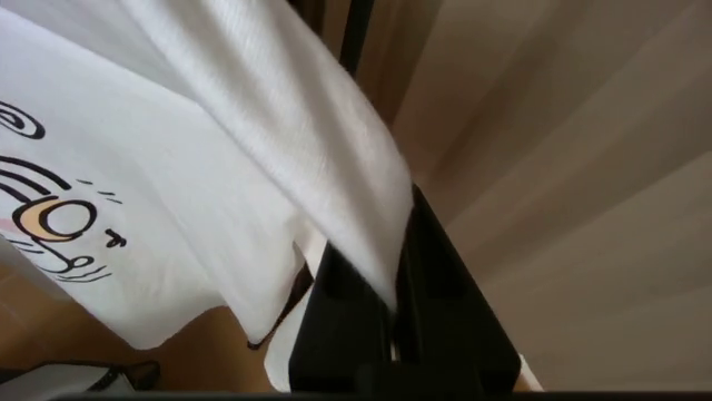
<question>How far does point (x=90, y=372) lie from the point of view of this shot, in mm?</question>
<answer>roughly 807 millimeters</answer>
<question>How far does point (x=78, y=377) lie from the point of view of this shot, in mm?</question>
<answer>roughly 809 millimeters</answer>
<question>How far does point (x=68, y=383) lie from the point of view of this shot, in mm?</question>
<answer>roughly 802 millimeters</answer>
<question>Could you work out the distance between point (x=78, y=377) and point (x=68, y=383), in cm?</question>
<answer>roughly 2.2 centimeters</answer>
